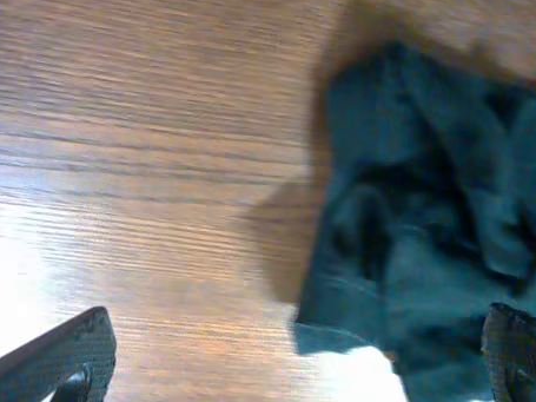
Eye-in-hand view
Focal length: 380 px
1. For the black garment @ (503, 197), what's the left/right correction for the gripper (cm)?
right by 7.4 cm
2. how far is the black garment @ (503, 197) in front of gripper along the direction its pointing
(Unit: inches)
2.0 in
